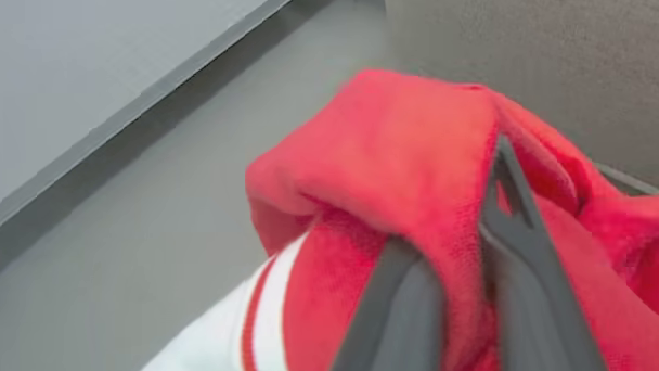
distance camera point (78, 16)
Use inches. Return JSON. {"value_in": 19.9}
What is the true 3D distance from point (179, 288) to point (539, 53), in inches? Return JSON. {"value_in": 15.6}
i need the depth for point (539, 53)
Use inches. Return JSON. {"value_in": 13.1}
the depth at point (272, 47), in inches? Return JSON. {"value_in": 28.1}
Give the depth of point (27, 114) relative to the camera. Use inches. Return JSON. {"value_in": 20.6}
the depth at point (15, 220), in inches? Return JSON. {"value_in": 25.2}
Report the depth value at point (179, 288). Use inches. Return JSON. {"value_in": 21.6}
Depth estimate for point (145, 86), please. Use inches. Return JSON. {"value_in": 23.3}
